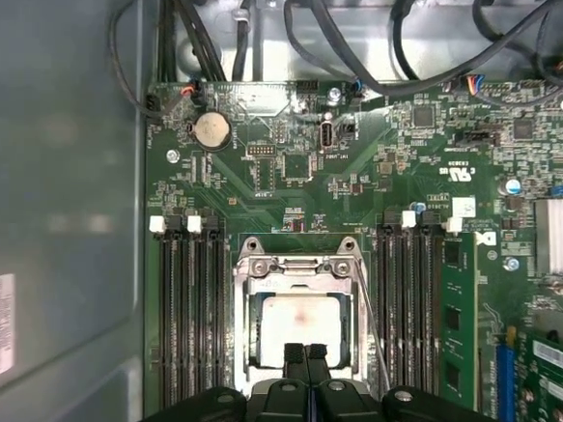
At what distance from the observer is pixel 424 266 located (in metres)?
0.21

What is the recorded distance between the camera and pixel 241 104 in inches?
8.86

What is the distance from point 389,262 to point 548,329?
0.08m

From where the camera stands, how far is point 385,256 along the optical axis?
8.50 inches

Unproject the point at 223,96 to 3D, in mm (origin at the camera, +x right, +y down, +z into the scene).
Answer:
(-34, -68, 226)

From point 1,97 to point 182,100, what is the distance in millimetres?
116

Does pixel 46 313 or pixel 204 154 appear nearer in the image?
pixel 46 313

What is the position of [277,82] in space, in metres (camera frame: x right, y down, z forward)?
(-0.002, -0.075, 0.225)

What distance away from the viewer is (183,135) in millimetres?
225

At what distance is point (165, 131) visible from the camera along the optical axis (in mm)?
226

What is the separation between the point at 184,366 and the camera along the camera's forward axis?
21.7 centimetres

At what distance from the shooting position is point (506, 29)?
0.777 ft

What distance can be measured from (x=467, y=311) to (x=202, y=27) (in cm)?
22.0

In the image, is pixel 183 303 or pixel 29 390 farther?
pixel 183 303

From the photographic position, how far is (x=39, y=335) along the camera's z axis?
13.4cm

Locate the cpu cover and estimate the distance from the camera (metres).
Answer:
[296,267], 0.214 metres

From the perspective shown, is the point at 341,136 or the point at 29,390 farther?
the point at 341,136

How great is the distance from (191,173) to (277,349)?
0.11 metres
